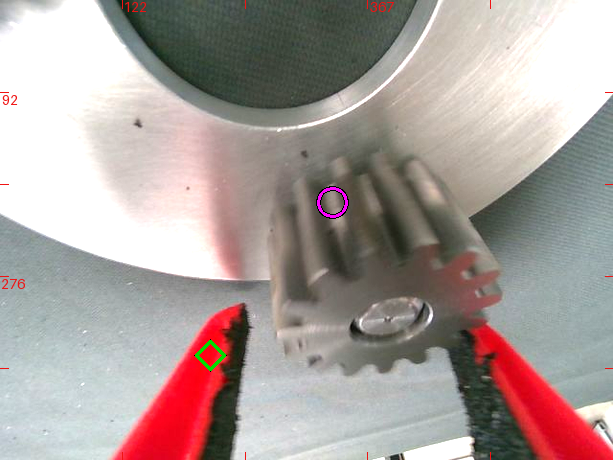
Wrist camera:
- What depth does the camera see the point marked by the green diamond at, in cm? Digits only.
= 7.7
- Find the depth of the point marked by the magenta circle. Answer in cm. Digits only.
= 7.3
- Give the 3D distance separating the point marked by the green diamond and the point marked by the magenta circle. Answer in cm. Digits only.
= 4.0
